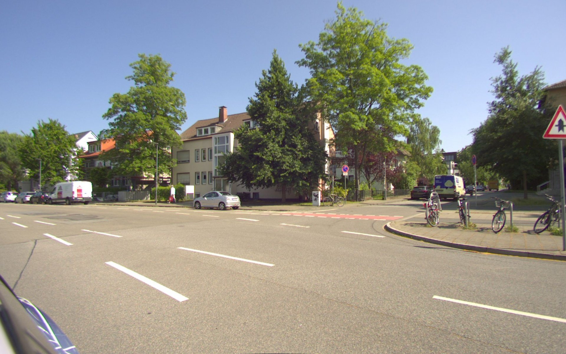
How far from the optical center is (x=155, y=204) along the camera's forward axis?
31.8 meters

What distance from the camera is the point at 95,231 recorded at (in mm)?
10433

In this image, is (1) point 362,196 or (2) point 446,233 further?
(1) point 362,196

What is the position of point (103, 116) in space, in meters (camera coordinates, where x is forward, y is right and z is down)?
(33.99, -20.26, -6.64)

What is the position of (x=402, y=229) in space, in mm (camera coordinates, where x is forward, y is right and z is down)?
(9762, 4123, 1742)

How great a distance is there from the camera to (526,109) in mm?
18505

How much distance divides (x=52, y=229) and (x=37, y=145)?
41674 millimetres

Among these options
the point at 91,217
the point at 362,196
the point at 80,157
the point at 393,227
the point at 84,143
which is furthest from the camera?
the point at 84,143

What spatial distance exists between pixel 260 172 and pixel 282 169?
1.89 meters

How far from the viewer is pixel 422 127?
49.7 m

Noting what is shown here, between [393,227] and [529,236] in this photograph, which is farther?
[393,227]

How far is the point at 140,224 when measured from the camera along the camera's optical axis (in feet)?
41.0

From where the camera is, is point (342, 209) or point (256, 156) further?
point (256, 156)

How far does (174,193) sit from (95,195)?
1692cm

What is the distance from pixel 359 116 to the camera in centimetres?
2297

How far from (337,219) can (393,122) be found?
14.7 metres

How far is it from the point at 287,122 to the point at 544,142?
1772 cm

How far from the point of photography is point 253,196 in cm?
3280

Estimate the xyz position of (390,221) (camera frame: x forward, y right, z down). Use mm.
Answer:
(13110, 4998, 1953)

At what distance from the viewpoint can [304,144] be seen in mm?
26392

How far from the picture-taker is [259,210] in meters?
21.5

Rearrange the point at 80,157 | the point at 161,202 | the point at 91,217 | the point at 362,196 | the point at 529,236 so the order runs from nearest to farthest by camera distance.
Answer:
the point at 529,236
the point at 91,217
the point at 362,196
the point at 161,202
the point at 80,157

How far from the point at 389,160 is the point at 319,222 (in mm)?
22179
